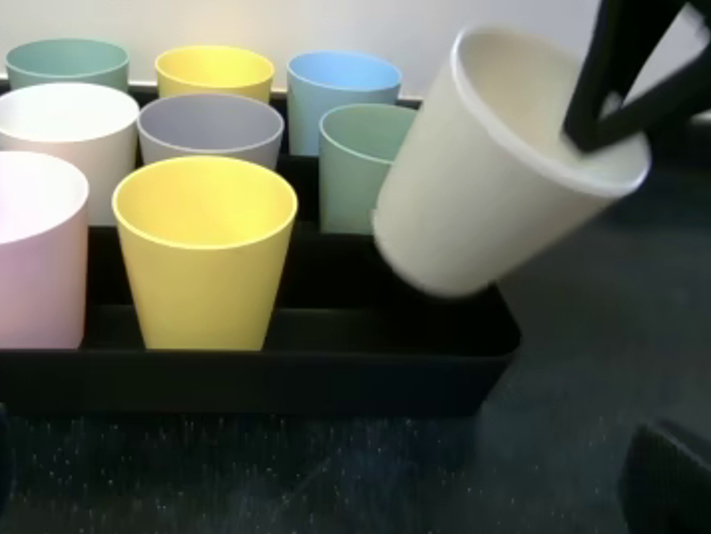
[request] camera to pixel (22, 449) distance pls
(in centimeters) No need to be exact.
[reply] 25cm or so.
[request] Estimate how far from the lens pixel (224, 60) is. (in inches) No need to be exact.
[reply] Somewhere near 17in.
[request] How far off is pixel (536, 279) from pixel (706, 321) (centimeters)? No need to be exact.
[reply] ~10cm
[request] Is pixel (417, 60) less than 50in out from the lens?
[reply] yes
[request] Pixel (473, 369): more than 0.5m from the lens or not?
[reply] no
